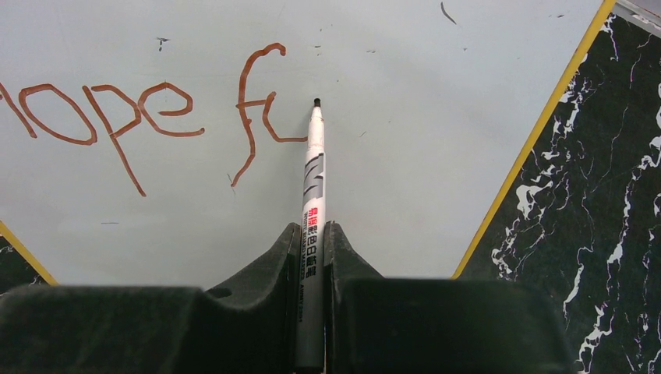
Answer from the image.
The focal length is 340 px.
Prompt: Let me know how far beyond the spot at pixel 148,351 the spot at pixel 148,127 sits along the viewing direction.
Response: 15.3 centimetres, approximately.

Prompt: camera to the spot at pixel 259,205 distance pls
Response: About 23.0 centimetres from the camera.

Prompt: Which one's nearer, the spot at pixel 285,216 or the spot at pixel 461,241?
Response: Pretty sure it's the spot at pixel 285,216.

